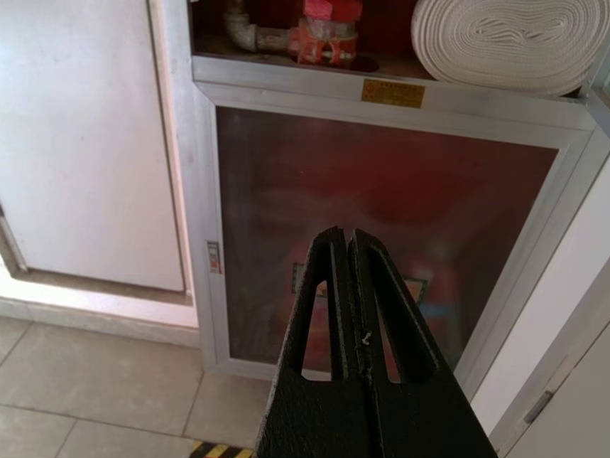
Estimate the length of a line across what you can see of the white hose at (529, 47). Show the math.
Actual size ≈ 25.8 cm
Endpoints: (414, 47), (598, 47)
Apparent size = 598 - 414 = 184 px
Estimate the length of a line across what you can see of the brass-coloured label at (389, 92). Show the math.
Actual size ≈ 9.0 cm
Endpoints: (363, 89), (422, 97)
Apparent size = √((422 - 363)² + (97 - 89)²) = 60 px
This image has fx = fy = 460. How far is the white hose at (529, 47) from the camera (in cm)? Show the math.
Distance = focal length × actual size / apparent size = 460 × 25.8 / 184 = 64.5 cm
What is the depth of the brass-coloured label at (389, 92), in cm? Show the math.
Distance = focal length × actual size / apparent size = 460 × 9.0 / 60 = 69.0 cm
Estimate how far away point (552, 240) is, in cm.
82.5
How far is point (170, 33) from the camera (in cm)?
68.9
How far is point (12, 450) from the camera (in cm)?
118.7
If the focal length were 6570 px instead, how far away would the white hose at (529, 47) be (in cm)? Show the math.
Distance = focal length × actual size / apparent size = 6570 × 25.8 / 184 = 921.2 cm
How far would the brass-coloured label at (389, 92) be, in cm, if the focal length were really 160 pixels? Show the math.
Distance = focal length × actual size / apparent size = 160 × 9.0 / 60 = 24.0 cm
